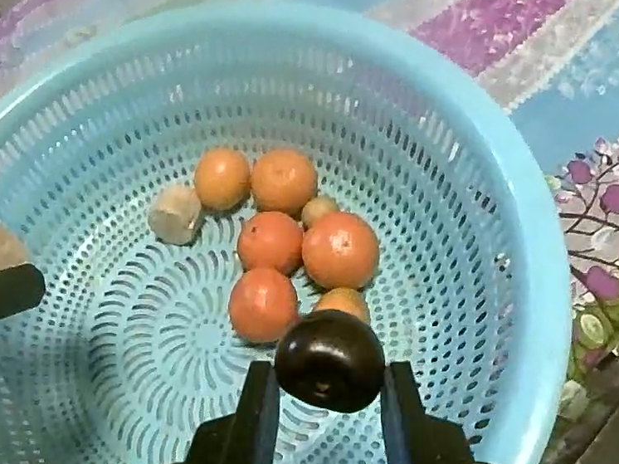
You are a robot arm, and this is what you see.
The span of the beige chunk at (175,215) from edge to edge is 4 cm.
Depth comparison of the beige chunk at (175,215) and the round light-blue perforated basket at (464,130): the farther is the beige chunk.
